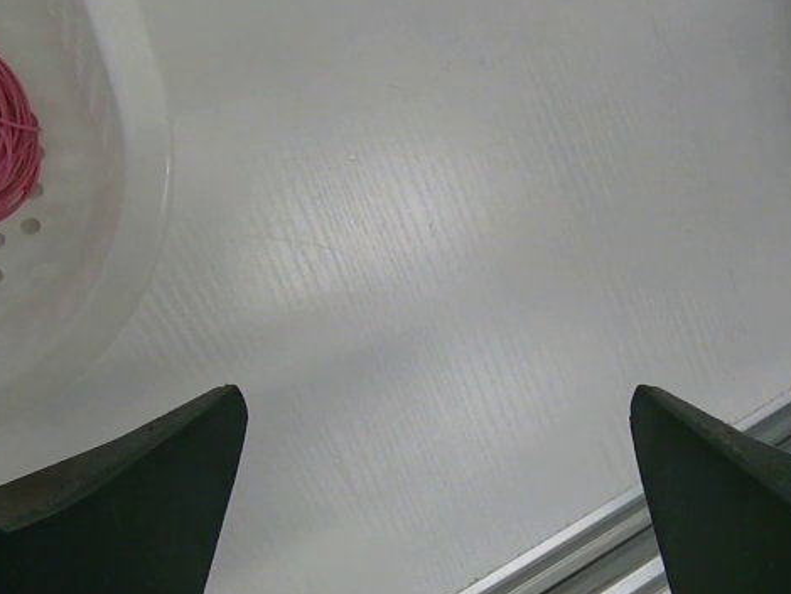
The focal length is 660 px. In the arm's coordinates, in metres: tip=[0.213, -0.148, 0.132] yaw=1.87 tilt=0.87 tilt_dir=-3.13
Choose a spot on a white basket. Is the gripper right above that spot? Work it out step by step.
White basket: pixel (12, 306)
Where the gripper would land: (341, 348)
Offset right in the picture ≈ -0.115 m
Offset up in the picture ≈ 0.019 m
Picture right, in the arm's axes = (cos(yaw), sin(yaw)) = (cos(1.87), sin(1.87)) = (-0.295, 0.956)
Picture up, in the arm's axes = (-sin(yaw), cos(yaw)) = (-0.956, -0.295)
Move = offset right × picture right + offset up × picture up = -0.115 × (-0.295, 0.956) + 0.019 × (-0.956, -0.295) = (0.016, -0.116) m
Target = tip + move = (0.213, -0.148) + (0.016, -0.116) = (0.229, -0.264) m
Length of the move = √(0.016² + (-0.116)²) = 0.117 m
Lined up (within 0.02 m)? 0.117 ≥ 0.02, so no
